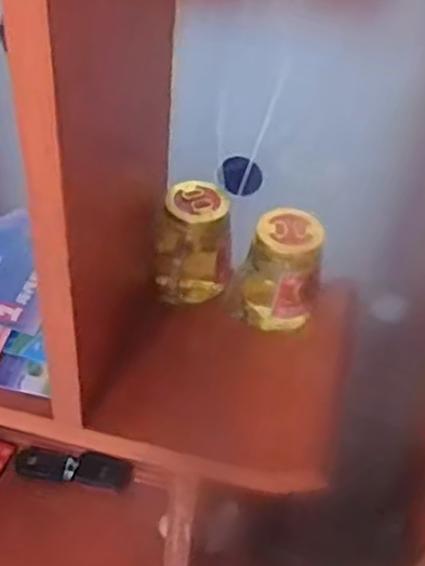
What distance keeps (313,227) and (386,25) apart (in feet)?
0.472

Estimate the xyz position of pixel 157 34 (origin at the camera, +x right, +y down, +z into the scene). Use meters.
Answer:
(-0.037, -0.163, 0.489)

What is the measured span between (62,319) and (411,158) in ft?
0.987

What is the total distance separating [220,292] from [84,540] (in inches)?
19.79

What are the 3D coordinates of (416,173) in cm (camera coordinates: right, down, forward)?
(15.5, -8.2, 55.9)

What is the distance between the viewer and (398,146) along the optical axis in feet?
1.824

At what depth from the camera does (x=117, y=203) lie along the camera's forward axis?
536 millimetres

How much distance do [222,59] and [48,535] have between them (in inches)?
25.12

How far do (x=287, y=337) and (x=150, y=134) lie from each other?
7.30 inches

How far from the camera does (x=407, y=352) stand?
23.56 inches

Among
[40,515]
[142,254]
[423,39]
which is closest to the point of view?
[423,39]

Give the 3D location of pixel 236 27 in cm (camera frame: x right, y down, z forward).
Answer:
(1.7, -18.6, 54.6)

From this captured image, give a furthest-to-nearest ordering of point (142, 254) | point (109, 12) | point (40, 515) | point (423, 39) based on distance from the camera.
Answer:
point (40, 515)
point (142, 254)
point (423, 39)
point (109, 12)

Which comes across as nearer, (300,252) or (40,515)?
(300,252)

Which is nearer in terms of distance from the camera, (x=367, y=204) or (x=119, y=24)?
(x=119, y=24)

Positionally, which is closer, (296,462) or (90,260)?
(296,462)

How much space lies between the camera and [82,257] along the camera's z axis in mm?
535

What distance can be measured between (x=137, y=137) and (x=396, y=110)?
0.191 metres

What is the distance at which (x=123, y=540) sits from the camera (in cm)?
91.1

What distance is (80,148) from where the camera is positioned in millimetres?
498

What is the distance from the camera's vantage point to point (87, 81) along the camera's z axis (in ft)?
1.563

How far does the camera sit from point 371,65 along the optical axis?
1.752 ft

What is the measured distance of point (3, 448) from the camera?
869 millimetres
